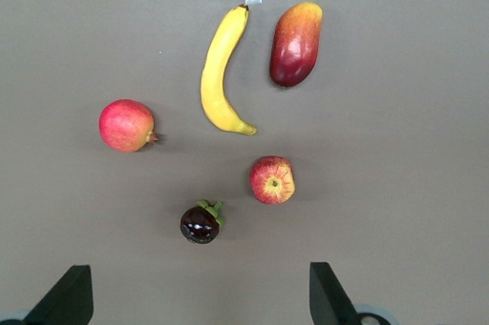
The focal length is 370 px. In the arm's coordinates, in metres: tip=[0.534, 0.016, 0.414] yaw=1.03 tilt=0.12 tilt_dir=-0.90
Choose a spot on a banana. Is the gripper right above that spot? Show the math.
Banana: pixel (220, 111)
Spot straight below the gripper: (231, 121)
Offset right in the image: about -0.015 m
Offset up in the image: about 0.014 m
Image right, in the arm's axes = (cos(yaw), sin(yaw)) = (cos(1.03), sin(1.03)) = (0.515, 0.857)
Image up, in the arm's axes = (-sin(yaw), cos(yaw)) = (-0.857, 0.515)
Move = offset right * image right + offset up * image up = -0.015 * (0.515, 0.857) + 0.014 * (-0.857, 0.515) = (-0.020, -0.006) m
Goal = tip + move = (0.534, 0.016) + (-0.020, -0.006) = (0.514, 0.010) m
Length of the move = sqrt((-0.020)^2 + (-0.006)^2) = 0.021 m
Lined up (within 0.02 m)? 0.021 >= 0.02, so no
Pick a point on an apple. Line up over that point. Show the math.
Apple: pixel (271, 176)
Spot straight below the gripper: (231, 121)
Offset right in the image: about 0.057 m
Offset up in the image: about -0.076 m
Image right, in the arm's axes = (cos(yaw), sin(yaw)) = (cos(1.03), sin(1.03)) = (0.515, 0.857)
Image up, in the arm's axes = (-sin(yaw), cos(yaw)) = (-0.857, 0.515)
Move = offset right * image right + offset up * image up = 0.057 * (0.515, 0.857) + (-0.076) * (-0.857, 0.515) = (0.094, 0.010) m
Goal = tip + move = (0.534, 0.016) + (0.094, 0.010) = (0.628, 0.026) m
Length of the move = sqrt(0.094^2 + 0.010^2) = 0.095 m
Lined up to begin with (within 0.02 m)? 0.095 >= 0.02, so no
